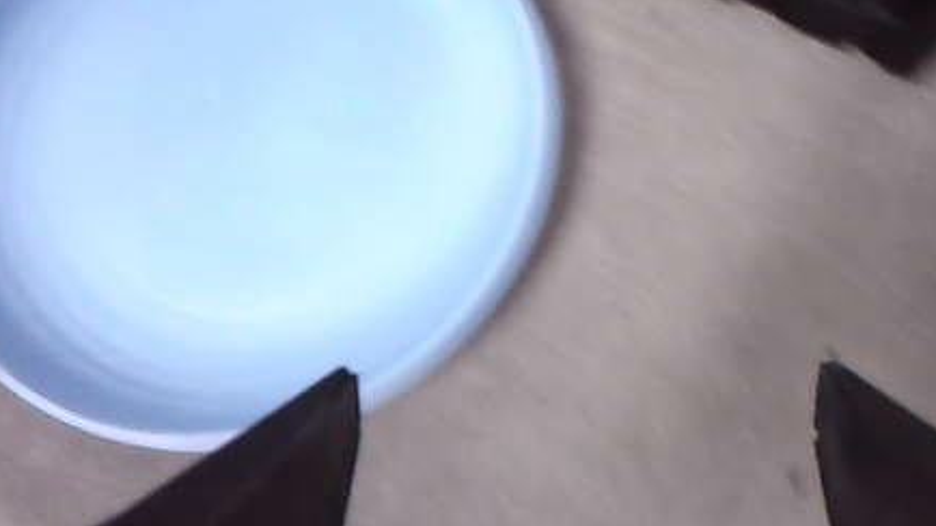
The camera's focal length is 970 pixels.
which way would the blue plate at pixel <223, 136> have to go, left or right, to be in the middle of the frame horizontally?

right

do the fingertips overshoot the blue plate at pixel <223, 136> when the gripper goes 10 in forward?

yes

